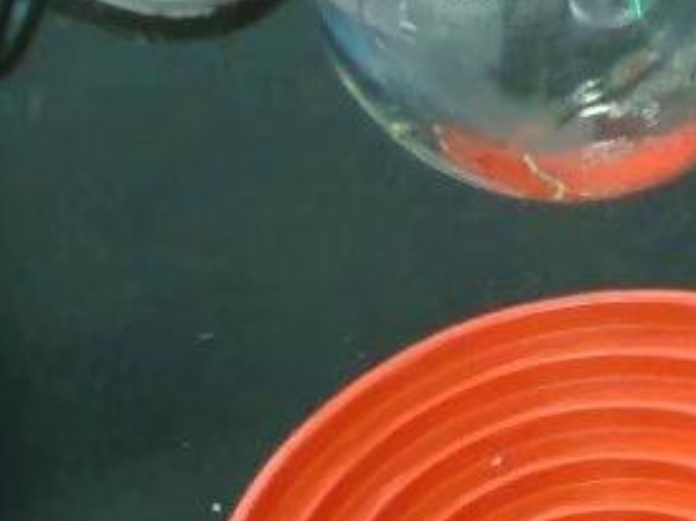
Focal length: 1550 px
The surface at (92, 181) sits 35.6 centimeters from the camera.
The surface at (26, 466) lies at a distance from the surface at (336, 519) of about 10.9 centimeters.
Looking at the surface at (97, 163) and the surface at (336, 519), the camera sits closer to the surface at (336, 519).
